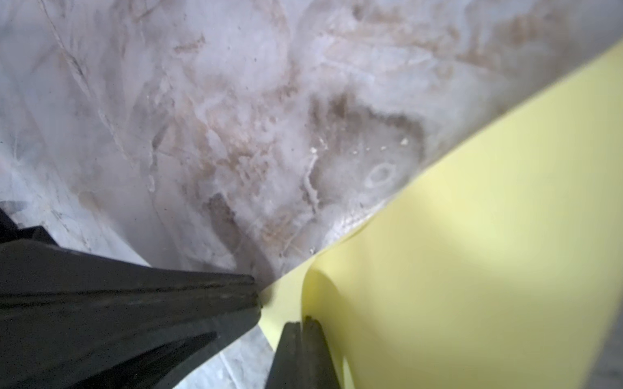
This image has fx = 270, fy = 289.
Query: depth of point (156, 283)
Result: Somewhere near 87 mm.
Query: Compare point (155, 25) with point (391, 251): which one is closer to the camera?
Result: Point (391, 251) is closer.
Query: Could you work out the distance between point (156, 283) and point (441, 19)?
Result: It's about 105 mm.
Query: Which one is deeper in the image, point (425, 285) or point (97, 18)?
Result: point (97, 18)
